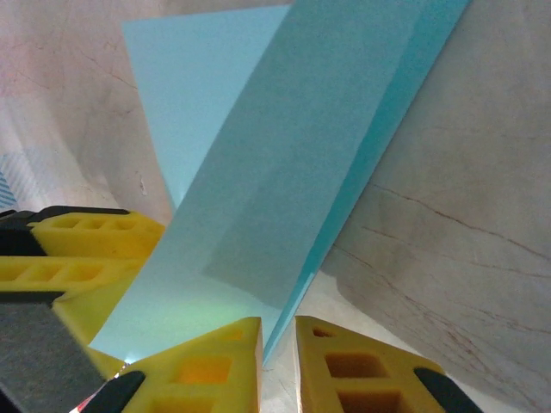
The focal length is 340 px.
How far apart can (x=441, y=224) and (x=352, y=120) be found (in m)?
0.028

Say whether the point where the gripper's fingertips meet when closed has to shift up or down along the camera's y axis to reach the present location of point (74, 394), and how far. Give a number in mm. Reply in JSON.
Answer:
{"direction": "down", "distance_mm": 26}

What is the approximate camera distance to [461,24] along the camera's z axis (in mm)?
53

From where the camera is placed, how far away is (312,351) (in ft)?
0.231

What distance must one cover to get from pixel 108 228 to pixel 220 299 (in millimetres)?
72

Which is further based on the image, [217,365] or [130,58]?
[130,58]

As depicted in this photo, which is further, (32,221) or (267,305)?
(32,221)

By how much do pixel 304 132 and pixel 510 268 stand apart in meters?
0.048

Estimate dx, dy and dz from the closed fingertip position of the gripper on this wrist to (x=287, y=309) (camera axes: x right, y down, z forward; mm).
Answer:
(3, -2, 16)

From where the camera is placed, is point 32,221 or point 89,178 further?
point 89,178

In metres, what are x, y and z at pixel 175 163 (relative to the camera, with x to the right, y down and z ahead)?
(-0.038, -0.017, 0.132)

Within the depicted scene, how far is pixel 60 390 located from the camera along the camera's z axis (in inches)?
4.25

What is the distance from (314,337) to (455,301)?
3.2 cm

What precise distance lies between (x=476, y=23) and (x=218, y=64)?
0.209 ft

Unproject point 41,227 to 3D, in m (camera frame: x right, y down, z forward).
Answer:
(-0.096, 0.008, 0.140)

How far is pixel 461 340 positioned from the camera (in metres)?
0.076

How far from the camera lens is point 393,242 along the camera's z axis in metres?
0.079

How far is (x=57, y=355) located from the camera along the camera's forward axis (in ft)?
0.337

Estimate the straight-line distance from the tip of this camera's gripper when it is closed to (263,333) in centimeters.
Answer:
1.7

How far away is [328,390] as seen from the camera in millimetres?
58

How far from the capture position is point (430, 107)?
0.201 ft

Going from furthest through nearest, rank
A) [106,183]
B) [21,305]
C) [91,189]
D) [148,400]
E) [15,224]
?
[91,189]
[106,183]
[15,224]
[21,305]
[148,400]

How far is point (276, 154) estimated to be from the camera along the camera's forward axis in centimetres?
7.6

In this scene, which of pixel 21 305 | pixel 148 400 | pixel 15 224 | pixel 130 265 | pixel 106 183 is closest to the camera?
pixel 148 400

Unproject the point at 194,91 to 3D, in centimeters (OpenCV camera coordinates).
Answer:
(-2.4, -3.7, 10.6)

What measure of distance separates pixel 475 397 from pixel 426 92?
0.236 feet

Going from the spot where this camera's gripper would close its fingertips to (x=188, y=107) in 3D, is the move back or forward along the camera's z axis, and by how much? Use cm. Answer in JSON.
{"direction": "forward", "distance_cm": 1.9}
